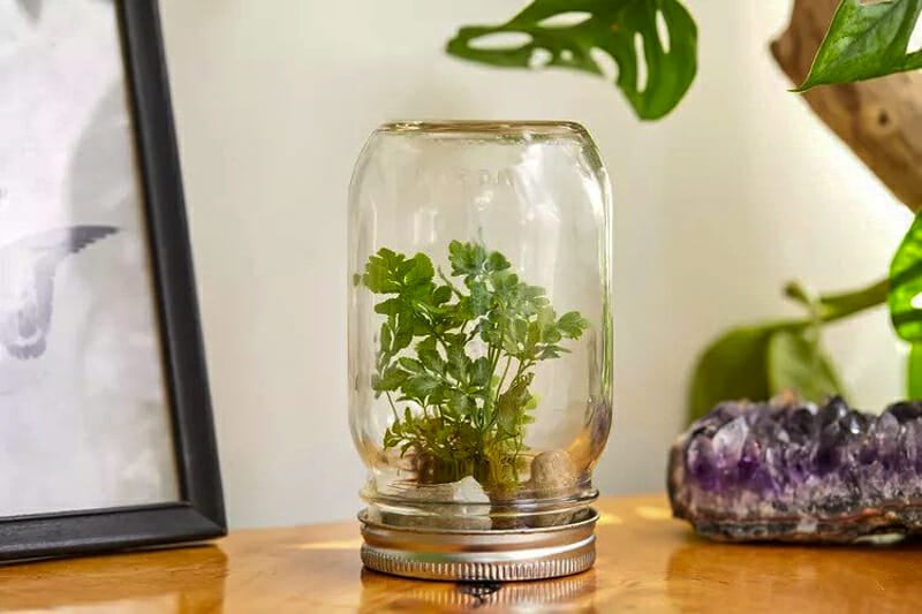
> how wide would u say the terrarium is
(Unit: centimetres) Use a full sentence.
The terrarium is approximately 9.7 cm in width.
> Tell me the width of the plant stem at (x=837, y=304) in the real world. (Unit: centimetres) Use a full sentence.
The breadth of the plant stem at (x=837, y=304) is about 1.3 cm.
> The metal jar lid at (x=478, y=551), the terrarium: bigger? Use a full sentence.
In reality, between the metal jar lid at (x=478, y=551) and the terrarium, the bigger object is the terrarium.
